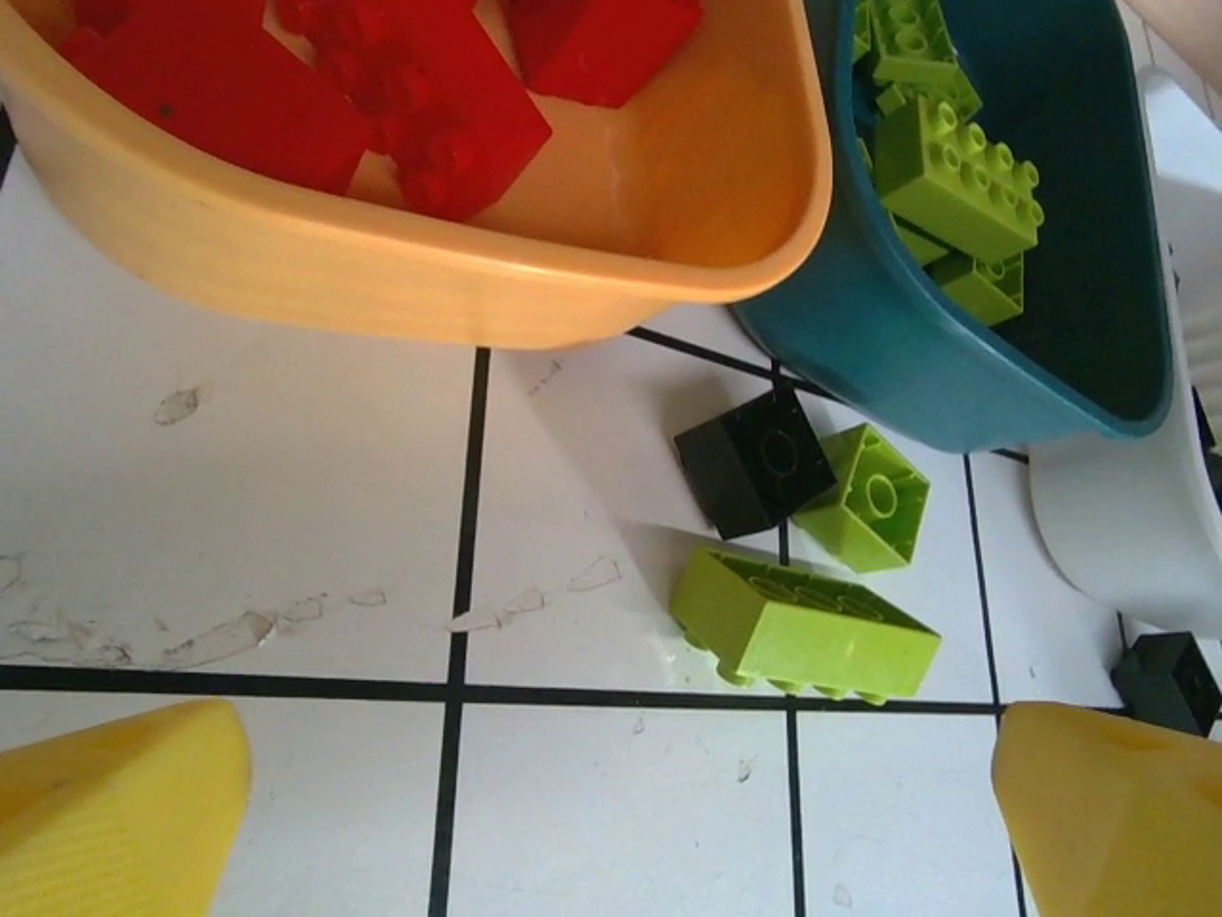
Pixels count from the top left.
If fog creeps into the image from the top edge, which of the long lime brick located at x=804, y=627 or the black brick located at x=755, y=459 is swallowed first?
The black brick
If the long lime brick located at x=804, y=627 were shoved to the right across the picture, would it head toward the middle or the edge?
The edge
